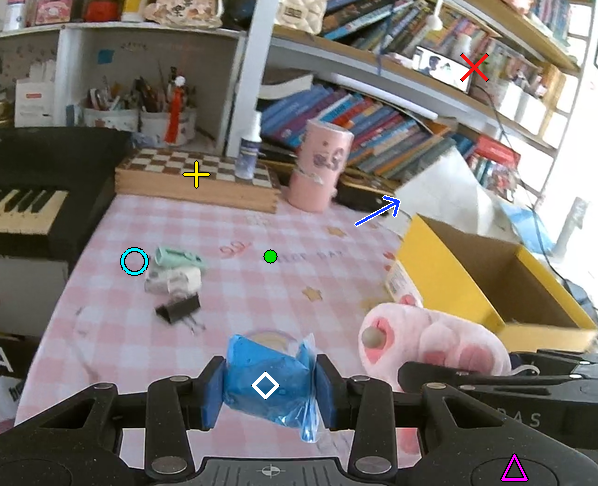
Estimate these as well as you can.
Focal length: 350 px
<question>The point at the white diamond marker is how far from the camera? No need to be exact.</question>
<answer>The camera is 121 mm from the point at the white diamond marker.</answer>
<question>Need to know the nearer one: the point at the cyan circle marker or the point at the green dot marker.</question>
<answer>The point at the cyan circle marker is nearer.</answer>
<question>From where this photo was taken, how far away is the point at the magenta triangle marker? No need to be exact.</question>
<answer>49 mm or so.</answer>
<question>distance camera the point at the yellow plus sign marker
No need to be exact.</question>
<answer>Roughly 548 mm.</answer>
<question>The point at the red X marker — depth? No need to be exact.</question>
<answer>Approximately 757 mm.</answer>
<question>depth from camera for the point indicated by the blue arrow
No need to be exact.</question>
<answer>Roughly 761 mm from the viewpoint.</answer>
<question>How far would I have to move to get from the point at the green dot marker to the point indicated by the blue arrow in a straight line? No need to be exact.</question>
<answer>Roughly 404 mm.</answer>
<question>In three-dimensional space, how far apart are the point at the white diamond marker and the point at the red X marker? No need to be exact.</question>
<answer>It's about 956 mm.</answer>
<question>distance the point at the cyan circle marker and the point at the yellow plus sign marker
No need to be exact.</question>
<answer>212 mm</answer>
